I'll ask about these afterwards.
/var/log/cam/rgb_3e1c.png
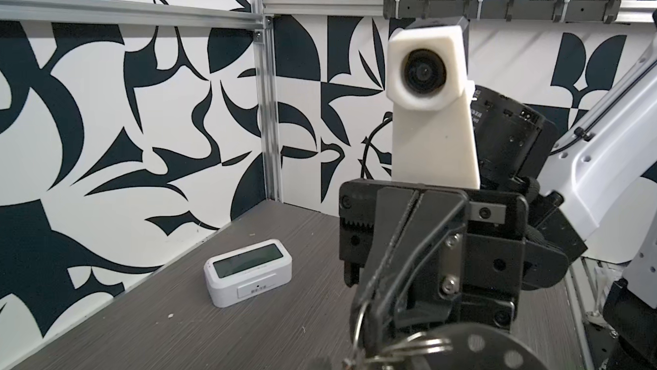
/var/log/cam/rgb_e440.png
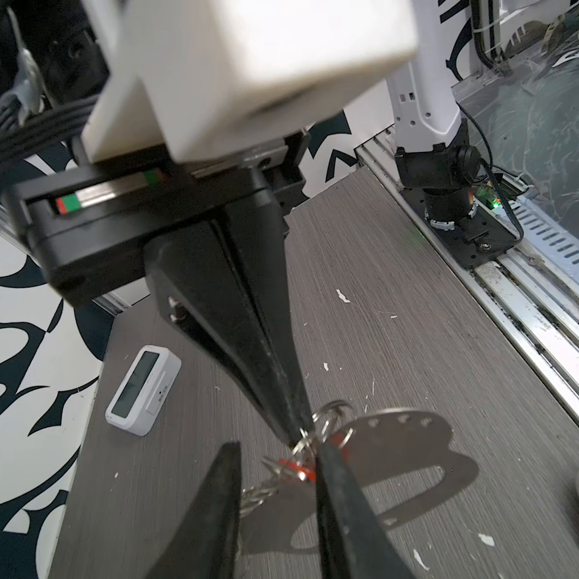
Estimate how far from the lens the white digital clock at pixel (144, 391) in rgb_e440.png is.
about 54.7 cm
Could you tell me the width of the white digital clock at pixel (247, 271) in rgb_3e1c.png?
about 8.4 cm
